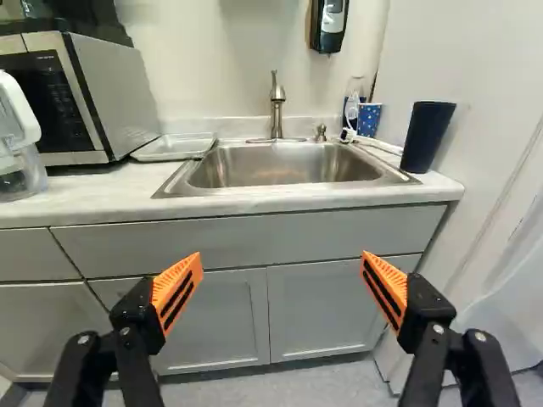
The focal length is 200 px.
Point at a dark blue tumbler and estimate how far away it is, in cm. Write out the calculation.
Pixel: (426, 137)
Edges: (419, 173), (435, 102)
Size in pixels = sqrt((435 - 419)^2 + (173 - 102)^2) = 73 px
True size ≈ 16.9 cm
Depth = focal length * true size / size in pixels = 200 * 16.9 / 73 = 46.3 cm
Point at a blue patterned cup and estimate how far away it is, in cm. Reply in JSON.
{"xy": [369, 119], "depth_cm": 79.6}
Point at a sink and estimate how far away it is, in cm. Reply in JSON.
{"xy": [283, 165], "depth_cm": 87.2}
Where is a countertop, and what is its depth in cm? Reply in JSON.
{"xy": [84, 191], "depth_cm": 46.7}
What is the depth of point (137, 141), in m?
0.678
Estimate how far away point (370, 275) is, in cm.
16.2
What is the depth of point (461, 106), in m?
0.470
